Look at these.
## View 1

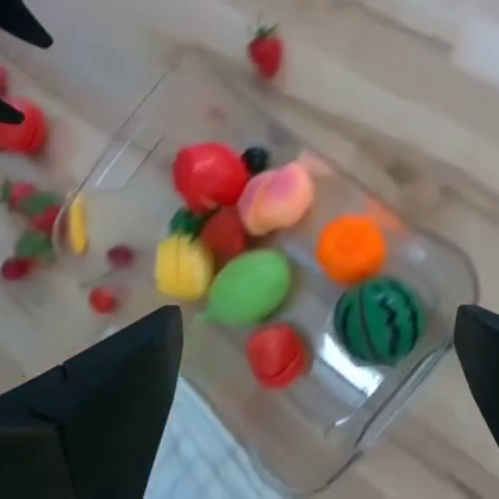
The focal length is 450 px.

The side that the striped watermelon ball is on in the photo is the right.
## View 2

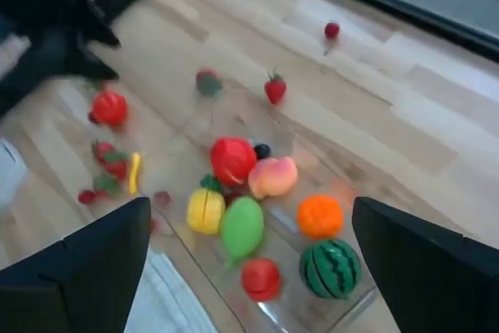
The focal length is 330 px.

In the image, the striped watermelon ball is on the right.
